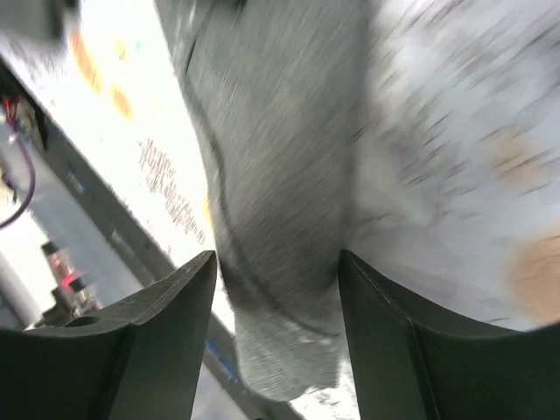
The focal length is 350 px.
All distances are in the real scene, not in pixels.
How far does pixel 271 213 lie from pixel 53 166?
421 millimetres

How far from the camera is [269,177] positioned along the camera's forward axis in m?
0.113

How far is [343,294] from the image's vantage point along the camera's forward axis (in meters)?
0.135

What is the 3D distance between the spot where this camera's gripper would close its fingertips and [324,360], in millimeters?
56

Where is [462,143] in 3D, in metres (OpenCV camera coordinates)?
(0.052, -0.020, 0.097)

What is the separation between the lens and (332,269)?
0.438 ft

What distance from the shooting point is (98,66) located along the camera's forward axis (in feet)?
0.728

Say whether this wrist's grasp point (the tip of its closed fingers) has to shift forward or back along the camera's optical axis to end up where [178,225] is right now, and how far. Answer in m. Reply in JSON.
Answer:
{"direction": "forward", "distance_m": 0.105}

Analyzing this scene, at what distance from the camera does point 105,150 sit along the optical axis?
28.3cm

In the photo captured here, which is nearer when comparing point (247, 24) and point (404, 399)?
point (404, 399)

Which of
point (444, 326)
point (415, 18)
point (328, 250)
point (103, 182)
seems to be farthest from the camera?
point (103, 182)

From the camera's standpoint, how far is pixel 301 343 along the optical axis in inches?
6.03

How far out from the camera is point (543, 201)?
90 millimetres

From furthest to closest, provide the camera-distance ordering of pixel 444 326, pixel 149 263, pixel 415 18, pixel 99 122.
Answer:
1. pixel 149 263
2. pixel 99 122
3. pixel 415 18
4. pixel 444 326

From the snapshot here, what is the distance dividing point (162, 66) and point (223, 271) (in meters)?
0.110

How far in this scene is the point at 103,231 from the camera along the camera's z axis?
408 mm

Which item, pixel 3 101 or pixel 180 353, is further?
pixel 3 101

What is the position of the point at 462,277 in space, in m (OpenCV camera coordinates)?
(0.063, 0.022, 0.117)

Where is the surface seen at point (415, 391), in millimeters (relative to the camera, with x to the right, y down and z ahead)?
(26, 34, 65)

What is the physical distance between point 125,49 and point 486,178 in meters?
0.192

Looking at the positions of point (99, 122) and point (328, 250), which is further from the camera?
point (99, 122)

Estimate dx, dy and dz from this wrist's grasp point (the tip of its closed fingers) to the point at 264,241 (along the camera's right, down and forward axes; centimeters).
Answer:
(-0.4, -0.9, -2.3)

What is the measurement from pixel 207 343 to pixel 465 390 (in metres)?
0.318

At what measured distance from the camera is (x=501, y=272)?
0.351ft

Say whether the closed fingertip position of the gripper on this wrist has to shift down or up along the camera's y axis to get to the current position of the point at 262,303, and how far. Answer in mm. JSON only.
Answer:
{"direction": "down", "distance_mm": 18}

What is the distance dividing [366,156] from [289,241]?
0.040 meters

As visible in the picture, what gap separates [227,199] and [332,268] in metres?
0.048
